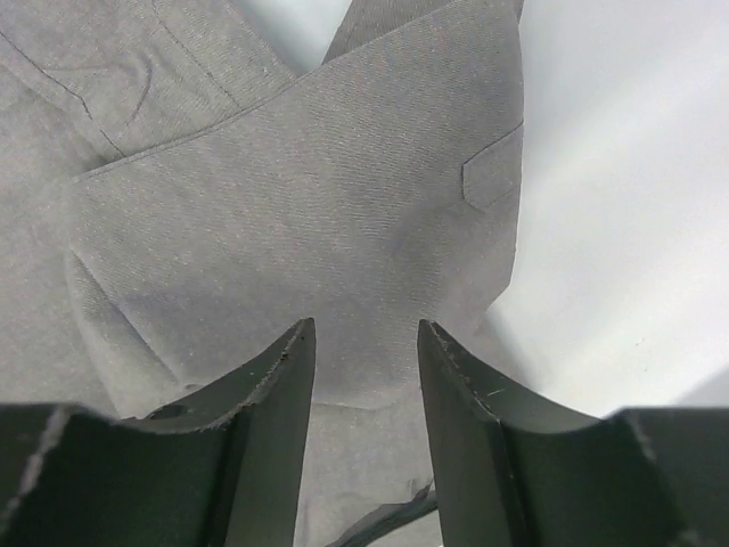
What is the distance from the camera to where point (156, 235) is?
220 millimetres

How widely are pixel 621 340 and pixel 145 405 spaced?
279mm

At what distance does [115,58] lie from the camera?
0.658ft

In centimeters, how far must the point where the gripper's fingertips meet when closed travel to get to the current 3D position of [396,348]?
9.8

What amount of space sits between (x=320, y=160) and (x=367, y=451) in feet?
0.550

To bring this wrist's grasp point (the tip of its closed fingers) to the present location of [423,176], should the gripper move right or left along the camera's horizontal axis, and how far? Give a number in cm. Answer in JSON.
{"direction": "right", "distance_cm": 3.0}

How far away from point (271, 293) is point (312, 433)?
0.086m

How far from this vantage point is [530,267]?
0.256 meters

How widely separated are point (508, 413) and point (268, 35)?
0.200 metres

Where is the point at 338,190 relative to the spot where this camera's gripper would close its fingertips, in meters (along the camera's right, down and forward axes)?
(-0.013, -0.056, 0.075)

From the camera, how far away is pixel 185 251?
8.78 inches

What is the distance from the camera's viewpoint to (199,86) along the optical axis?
0.206 meters

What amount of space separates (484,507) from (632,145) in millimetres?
244

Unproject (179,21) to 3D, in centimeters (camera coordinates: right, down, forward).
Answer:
(-8.5, -11.0, 19.9)

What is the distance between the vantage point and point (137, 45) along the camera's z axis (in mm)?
200

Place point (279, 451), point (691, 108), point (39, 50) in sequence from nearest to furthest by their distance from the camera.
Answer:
point (279, 451)
point (39, 50)
point (691, 108)

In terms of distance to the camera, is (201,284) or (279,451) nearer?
(279,451)

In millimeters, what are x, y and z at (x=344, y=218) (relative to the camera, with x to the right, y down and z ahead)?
(-12, -25, 228)

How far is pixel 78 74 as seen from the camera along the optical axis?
0.202 m

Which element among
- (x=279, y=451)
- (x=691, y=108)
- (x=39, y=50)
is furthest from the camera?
(x=691, y=108)

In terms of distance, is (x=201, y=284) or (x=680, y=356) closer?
(x=201, y=284)

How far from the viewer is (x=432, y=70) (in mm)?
216

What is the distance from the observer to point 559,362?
0.274m

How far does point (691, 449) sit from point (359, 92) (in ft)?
0.688

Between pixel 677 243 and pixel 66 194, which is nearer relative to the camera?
pixel 66 194

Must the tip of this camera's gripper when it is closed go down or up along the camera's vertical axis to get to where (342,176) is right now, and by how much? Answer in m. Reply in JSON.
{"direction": "up", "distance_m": 0.063}

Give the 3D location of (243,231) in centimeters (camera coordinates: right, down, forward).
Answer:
(-6.3, -1.8, 22.4)
